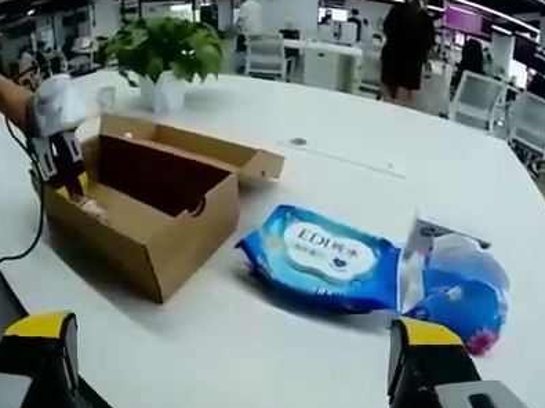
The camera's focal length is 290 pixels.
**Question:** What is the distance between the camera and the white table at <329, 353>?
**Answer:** 10.1 inches.

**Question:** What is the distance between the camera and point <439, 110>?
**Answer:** 101.8 inches.

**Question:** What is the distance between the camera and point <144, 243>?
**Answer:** 9.3 inches.

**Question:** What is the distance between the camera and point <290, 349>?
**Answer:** 10.2 inches.

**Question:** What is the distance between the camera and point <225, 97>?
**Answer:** 37.8 inches.

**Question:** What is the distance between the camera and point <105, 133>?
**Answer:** 17.8 inches.

